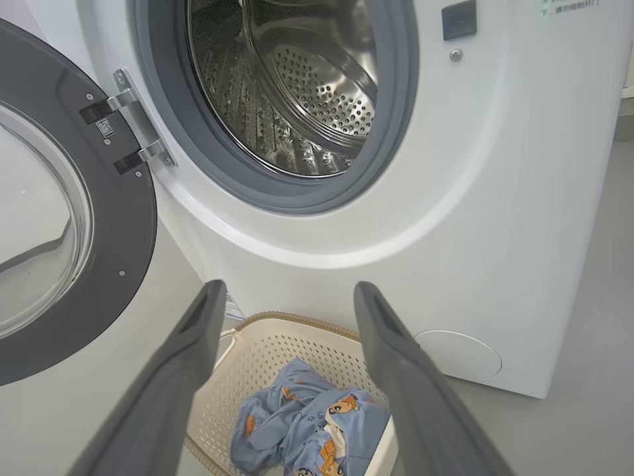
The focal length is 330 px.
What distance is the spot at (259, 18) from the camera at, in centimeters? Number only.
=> 54.2
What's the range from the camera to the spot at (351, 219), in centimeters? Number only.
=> 39.3
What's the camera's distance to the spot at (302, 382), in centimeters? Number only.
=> 45.9
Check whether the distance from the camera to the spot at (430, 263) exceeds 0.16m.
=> yes
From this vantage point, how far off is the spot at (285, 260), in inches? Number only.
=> 18.5
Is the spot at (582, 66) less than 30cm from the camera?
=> yes
